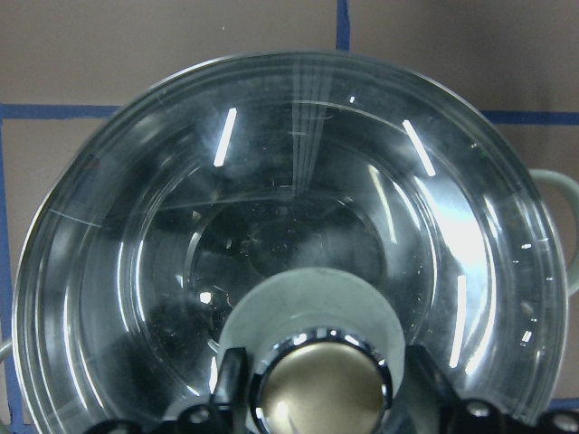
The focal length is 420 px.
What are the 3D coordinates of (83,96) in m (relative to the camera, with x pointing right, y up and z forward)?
(-0.147, 0.084, 0.292)

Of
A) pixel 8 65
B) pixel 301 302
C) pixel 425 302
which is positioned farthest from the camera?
pixel 8 65

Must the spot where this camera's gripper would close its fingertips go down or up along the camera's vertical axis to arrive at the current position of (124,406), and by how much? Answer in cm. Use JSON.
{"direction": "down", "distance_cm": 3.8}

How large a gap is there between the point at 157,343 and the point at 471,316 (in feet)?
0.57

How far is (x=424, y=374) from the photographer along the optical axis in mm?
131

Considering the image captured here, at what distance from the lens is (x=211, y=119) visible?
0.20m

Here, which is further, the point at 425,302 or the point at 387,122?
the point at 425,302

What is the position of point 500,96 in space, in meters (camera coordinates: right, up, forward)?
(0.156, 0.090, 0.314)

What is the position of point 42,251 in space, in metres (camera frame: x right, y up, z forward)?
(-0.105, -0.015, 0.174)

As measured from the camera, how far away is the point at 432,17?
0.993 ft

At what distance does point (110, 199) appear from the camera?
0.19 m

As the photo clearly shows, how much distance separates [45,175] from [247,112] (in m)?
0.18

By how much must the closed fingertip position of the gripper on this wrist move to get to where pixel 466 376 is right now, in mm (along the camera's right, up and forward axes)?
(78, -25, 56)

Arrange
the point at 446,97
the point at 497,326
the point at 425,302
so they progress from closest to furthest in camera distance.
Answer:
1. the point at 446,97
2. the point at 497,326
3. the point at 425,302

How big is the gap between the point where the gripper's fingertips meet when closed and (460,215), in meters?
0.11

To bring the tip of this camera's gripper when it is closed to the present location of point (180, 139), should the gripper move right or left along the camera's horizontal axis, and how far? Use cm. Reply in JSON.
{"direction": "left", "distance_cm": 6.5}

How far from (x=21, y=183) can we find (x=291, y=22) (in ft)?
0.73

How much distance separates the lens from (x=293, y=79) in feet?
0.61

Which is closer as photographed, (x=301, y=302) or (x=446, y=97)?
(x=301, y=302)

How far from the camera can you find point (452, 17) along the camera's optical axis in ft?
1.00

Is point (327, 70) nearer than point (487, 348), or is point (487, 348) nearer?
point (327, 70)

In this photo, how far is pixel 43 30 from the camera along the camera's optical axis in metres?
0.28

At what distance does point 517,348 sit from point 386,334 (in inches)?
3.51

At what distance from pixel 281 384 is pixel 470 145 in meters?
0.13

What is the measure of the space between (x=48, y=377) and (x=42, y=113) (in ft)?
0.63

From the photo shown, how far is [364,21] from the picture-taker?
11.79 inches

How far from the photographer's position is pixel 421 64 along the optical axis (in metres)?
0.31
